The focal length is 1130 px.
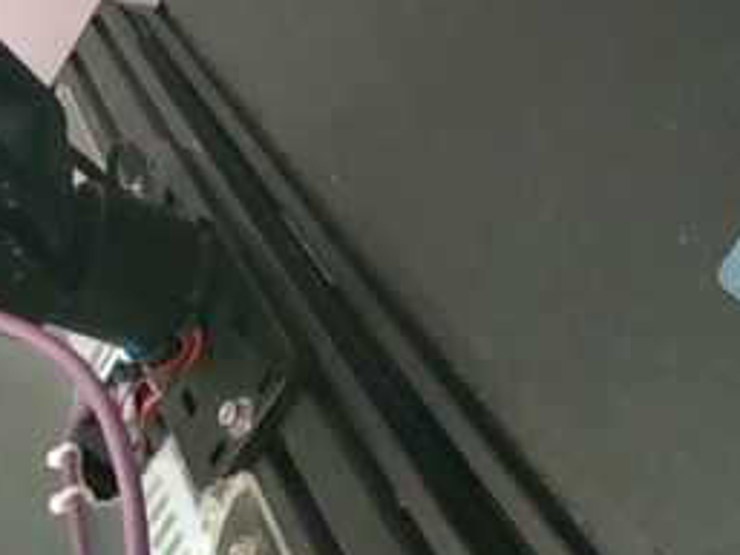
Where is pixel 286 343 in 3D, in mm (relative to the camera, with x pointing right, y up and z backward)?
(-31, -24, -422)

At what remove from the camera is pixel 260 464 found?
0.426 metres

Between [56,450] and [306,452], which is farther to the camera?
[56,450]

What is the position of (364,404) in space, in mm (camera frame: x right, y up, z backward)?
(-2, -42, -392)

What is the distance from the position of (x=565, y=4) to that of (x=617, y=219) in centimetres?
8.9

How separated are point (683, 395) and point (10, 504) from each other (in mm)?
397

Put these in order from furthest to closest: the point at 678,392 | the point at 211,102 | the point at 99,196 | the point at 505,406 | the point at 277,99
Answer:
the point at 211,102, the point at 277,99, the point at 99,196, the point at 505,406, the point at 678,392

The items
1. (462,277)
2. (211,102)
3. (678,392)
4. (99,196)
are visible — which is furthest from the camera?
(211,102)

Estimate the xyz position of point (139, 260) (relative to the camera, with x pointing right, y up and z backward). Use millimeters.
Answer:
(-93, 7, -453)

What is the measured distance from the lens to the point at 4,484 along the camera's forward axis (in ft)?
1.951

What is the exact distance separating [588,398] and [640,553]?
1.77 inches

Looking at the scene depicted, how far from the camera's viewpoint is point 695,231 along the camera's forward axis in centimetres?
31.3

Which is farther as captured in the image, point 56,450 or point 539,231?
point 56,450

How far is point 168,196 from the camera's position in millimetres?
542

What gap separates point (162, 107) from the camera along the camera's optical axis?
0.588 meters

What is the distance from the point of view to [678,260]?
0.315m

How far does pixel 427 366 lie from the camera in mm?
382

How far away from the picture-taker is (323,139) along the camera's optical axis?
1.547ft

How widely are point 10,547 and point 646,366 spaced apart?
0.375m

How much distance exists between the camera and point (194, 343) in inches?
18.30

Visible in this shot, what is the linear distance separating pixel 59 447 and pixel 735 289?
36.8 centimetres

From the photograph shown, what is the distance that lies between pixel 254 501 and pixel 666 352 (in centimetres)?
17.3

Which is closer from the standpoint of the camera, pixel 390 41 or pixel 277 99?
pixel 390 41
